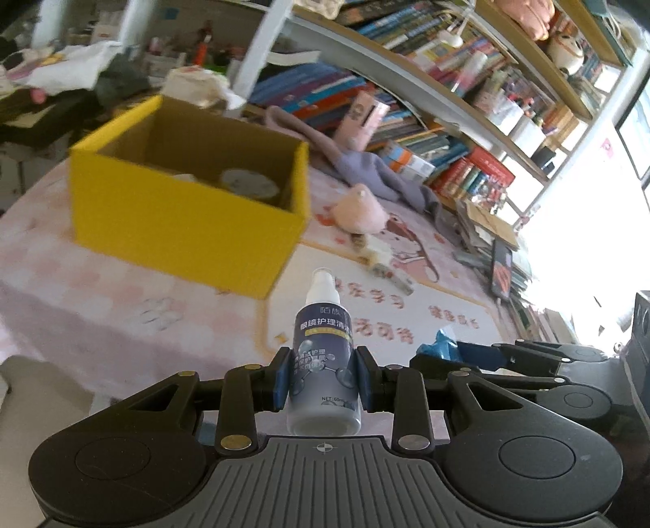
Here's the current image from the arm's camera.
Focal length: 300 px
Query: hey, in this photo is the pink plush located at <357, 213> on the left or right side of the yellow cardboard box located at <204, 233>? Answer in JSON.
Result: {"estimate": "right"}
Query: Is the spray bottle supposed to come closer to the camera or go farther from the camera to get to the pink plush? Answer in JSON.
Result: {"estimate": "farther"}
Query: Against the yellow cardboard box located at <204, 233> as a reference, what is the depth of the spray bottle relative to the camera? Answer farther or closer. Answer in JSON.
Result: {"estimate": "closer"}
Query: With the gripper camera view in mind, would the pink plush be narrower than 0.05 metres? Answer in JSON.
Result: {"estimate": false}
Query: Horizontal position check: is the spray bottle right or left of the yellow cardboard box located at <204, 233> in the image? Answer in JSON.
Result: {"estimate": "right"}
Query: Given the yellow cardboard box located at <204, 233>, is the spray bottle down or up from it in the picture? Answer in JSON.
Result: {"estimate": "down"}
Query: The pink plush doesn't move. Which direction in the frame, up or down, does the spray bottle have to travel to reach it? Answer in JSON.
Result: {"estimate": "up"}
